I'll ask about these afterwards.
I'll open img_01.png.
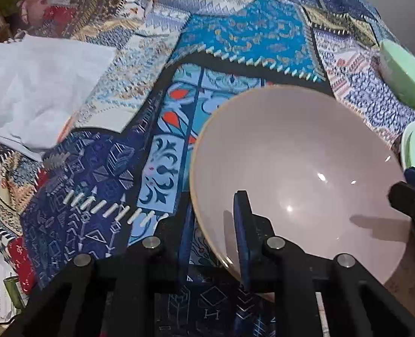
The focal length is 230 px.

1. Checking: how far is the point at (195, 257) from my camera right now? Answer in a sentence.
The point at (195, 257) has a depth from the camera of 13.9 cm.
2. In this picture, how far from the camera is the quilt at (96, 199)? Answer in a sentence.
The quilt at (96, 199) has a depth from the camera of 15.6 cm.
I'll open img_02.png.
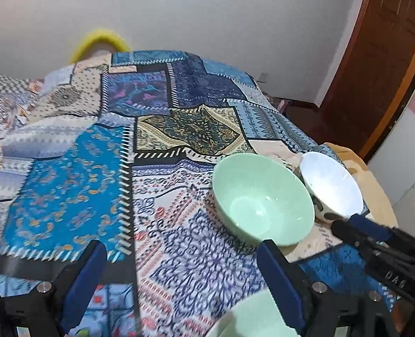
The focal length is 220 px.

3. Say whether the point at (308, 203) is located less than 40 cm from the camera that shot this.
yes
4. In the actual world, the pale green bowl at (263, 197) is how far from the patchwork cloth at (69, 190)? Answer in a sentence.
distance from the pale green bowl at (263, 197) to the patchwork cloth at (69, 190) is roughly 27.1 cm
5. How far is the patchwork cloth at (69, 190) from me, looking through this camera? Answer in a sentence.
The z-distance from the camera to the patchwork cloth at (69, 190) is 24.9 cm.
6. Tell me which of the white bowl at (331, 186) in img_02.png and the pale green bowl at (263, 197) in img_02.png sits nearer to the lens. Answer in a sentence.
In the depth comparison of the white bowl at (331, 186) in img_02.png and the pale green bowl at (263, 197) in img_02.png, the closer one is the pale green bowl.
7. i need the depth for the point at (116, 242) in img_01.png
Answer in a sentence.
The camera's distance to the point at (116, 242) in img_01.png comes out to 14.4 cm.
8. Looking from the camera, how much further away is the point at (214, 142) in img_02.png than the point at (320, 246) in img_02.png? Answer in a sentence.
The front-to-back separation from the point at (320, 246) in img_02.png back to the point at (214, 142) in img_02.png is 16.1 cm.
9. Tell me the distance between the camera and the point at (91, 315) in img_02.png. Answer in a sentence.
Measured from the camera, the point at (91, 315) in img_02.png is 15.2 cm away.
